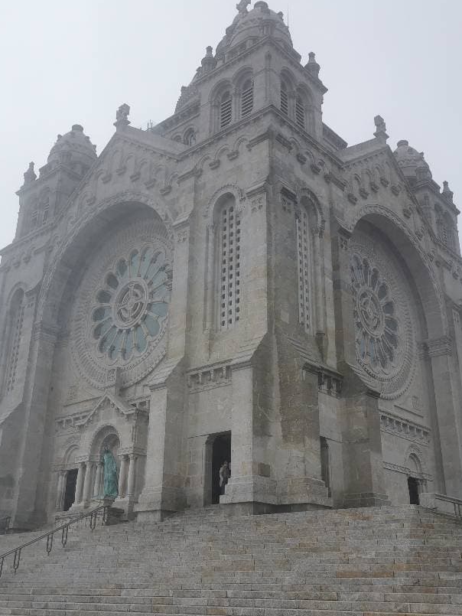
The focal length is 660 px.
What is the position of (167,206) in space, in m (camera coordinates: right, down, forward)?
(-2.50, -4.00, 25.91)

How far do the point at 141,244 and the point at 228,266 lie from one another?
24.9ft

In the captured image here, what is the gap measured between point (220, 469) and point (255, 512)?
3068 millimetres

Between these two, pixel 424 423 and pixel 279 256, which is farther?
pixel 424 423

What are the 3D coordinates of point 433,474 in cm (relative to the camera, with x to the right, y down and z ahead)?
(844, 695, 2763)

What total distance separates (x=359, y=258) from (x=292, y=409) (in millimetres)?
11783

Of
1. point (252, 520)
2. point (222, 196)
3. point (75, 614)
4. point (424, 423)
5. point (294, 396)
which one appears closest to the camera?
point (75, 614)

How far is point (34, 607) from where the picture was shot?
41.9 ft

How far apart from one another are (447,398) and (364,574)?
1999cm

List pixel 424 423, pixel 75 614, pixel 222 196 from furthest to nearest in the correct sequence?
pixel 424 423, pixel 222 196, pixel 75 614

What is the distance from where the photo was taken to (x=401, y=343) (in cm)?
2937

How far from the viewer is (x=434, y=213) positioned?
114ft

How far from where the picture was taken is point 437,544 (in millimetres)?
11054

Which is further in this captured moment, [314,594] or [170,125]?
[170,125]

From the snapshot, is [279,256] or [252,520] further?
[279,256]

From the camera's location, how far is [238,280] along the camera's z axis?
2177 cm

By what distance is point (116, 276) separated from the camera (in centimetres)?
2936

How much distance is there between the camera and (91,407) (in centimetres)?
2692

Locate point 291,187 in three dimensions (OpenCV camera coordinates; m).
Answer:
(2.08, -4.12, 22.42)

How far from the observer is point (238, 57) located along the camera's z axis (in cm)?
2533

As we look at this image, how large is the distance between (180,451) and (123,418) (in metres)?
4.63

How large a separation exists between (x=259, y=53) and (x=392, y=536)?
18.8m

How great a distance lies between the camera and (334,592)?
970cm
